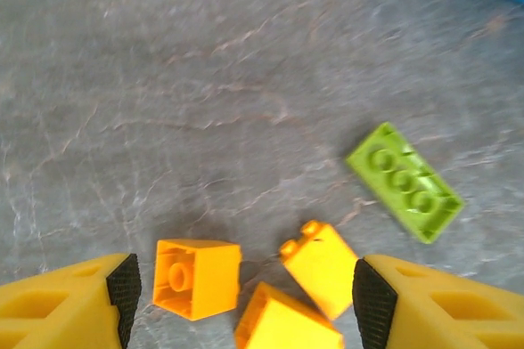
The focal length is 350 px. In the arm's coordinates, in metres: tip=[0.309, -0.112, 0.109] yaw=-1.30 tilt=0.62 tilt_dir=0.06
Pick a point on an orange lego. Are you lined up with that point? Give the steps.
Orange lego: at (196, 282)
Spot straight below the gripper: (222, 233)
Offset right in the image ≈ -0.013 m
Offset up in the image ≈ -0.018 m
Image right, in the arm's axes = (cos(yaw), sin(yaw)) = (cos(-1.30), sin(-1.30)) = (0.267, -0.964)
Image up, in the arm's axes = (-sin(yaw), cos(yaw)) = (0.964, 0.267)
Move = offset right × image right + offset up × image up = -0.013 × (0.267, -0.964) + (-0.018) × (0.964, 0.267) = (-0.021, 0.008) m
Goal = tip + move = (0.309, -0.112) + (-0.021, 0.008) = (0.288, -0.104) m
Length of the move = √((-0.021)² + 0.008²) = 0.022 m
Lined up (within 0.02 m)? 0.022 ≥ 0.02, so no
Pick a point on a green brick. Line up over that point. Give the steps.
Green brick: at (423, 203)
Spot straight below the gripper: (222, 233)
Offset right in the image ≈ 0.112 m
Offset up in the image ≈ 0.015 m
Image right, in the arm's axes = (cos(yaw), sin(yaw)) = (cos(-1.30), sin(-1.30)) = (0.267, -0.964)
Image up, in the arm's axes = (-sin(yaw), cos(yaw)) = (0.964, 0.267)
Move = offset right × image right + offset up × image up = 0.112 × (0.267, -0.964) + 0.015 × (0.964, 0.267) = (0.044, -0.104) m
Goal = tip + move = (0.309, -0.112) + (0.044, -0.104) = (0.353, -0.216) m
Length of the move = √(0.044² + (-0.104)²) = 0.113 m
Lined up to begin with (within 0.02 m)? 0.113 ≥ 0.02, so no
